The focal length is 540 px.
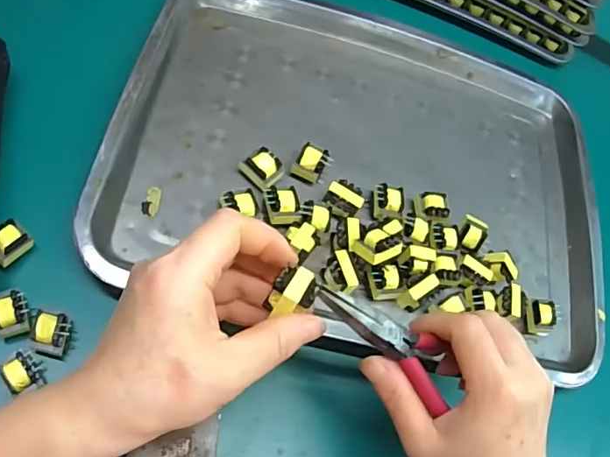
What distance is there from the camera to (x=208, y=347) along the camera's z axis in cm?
20.9

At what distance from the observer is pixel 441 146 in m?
0.426

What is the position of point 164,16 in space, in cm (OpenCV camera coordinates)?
(-10.4, -16.2, 37.6)

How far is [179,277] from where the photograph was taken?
206 mm

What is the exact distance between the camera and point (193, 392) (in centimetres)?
20.2

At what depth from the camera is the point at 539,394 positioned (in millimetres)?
235

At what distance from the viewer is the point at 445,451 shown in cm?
23.3

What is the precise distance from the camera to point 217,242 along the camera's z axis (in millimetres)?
220

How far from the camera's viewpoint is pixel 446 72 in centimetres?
45.8

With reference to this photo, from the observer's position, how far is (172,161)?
1.144ft

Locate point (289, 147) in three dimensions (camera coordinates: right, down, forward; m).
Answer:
(-0.011, -0.058, 0.379)
